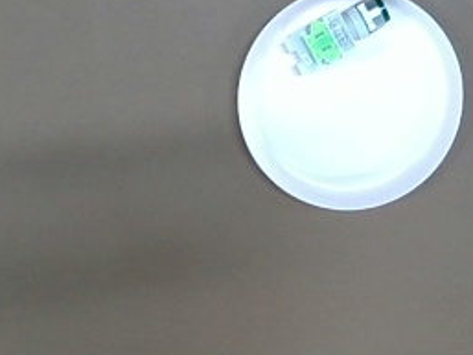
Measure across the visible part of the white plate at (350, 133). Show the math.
True size ≈ 18.3 cm
Edge pixels: (238, 97), (461, 97)
Apparent size = 461 - 238 = 223 px
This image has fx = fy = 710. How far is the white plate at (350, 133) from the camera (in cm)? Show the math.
Distance from the camera = focal length * true size / apparent size = 710 * 18.3 / 223 = 58.3 cm
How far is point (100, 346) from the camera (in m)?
0.651
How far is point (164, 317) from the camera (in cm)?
64.4
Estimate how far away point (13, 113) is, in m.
0.605
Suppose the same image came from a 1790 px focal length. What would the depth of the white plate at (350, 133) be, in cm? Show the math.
Distance from the camera = focal length * true size / apparent size = 1790 * 18.3 / 223 = 146.9 cm
